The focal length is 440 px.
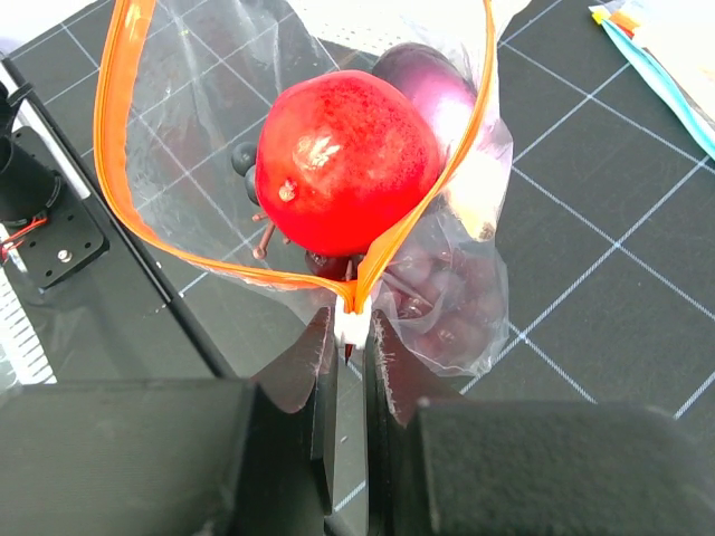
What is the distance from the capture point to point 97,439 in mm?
32

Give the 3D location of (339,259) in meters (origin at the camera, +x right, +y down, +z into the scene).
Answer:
(-0.008, -0.003, 0.174)

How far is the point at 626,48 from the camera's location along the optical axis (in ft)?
1.35

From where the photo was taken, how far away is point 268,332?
347mm

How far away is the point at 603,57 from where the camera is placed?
41.6 centimetres

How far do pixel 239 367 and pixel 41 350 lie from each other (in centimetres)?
17.4

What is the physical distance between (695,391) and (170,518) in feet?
1.19

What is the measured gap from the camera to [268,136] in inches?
6.28

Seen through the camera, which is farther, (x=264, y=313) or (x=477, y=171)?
(x=264, y=313)

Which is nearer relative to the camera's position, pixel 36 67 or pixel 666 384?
pixel 666 384

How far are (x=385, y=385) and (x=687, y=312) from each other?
328 mm

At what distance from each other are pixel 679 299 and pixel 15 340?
0.53 metres

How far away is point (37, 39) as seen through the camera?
53.3cm

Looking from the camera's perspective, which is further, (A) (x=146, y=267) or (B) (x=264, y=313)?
(A) (x=146, y=267)

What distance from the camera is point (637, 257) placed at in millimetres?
334

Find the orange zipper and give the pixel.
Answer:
(112, 134)

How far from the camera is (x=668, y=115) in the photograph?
1.250ft

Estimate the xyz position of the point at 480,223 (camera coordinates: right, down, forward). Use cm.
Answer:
(4.7, -1.7, 17.0)
